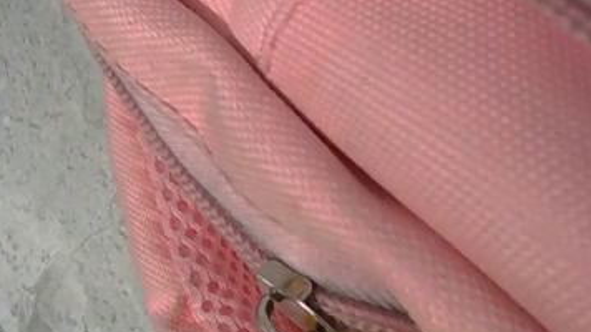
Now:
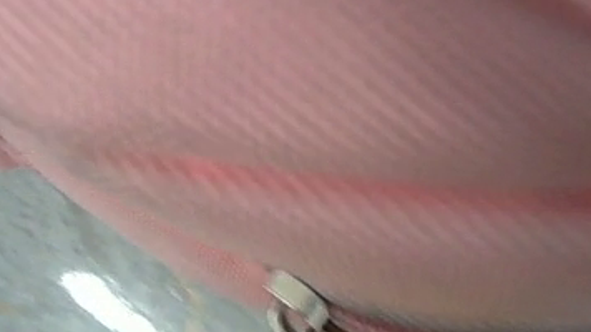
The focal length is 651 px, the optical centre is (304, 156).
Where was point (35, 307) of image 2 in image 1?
out of view
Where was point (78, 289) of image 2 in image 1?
out of view
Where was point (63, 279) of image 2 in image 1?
out of view
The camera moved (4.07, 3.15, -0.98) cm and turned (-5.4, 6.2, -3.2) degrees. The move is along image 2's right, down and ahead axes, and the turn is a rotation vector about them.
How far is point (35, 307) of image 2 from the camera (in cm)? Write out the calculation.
In image 1: out of view, so can't triangulate
Depth by eye ~ 17.2 cm
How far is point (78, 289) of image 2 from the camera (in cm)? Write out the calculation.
In image 1: out of view, so can't triangulate
Depth by eye ~ 16.9 cm
